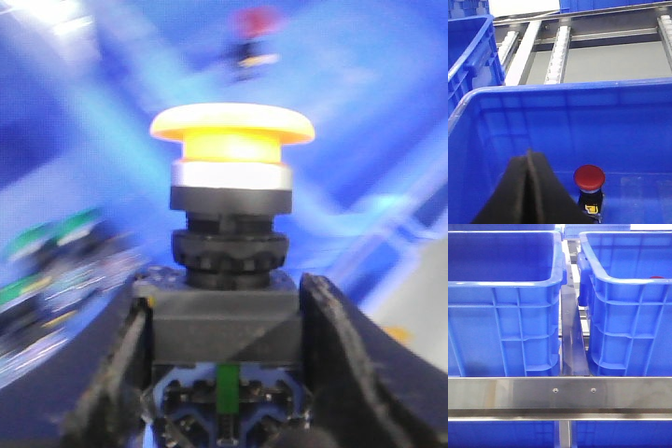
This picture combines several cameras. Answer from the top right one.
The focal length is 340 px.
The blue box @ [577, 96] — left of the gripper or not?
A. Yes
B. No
B. No

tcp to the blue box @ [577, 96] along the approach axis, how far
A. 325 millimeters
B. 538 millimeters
A. 325 millimeters

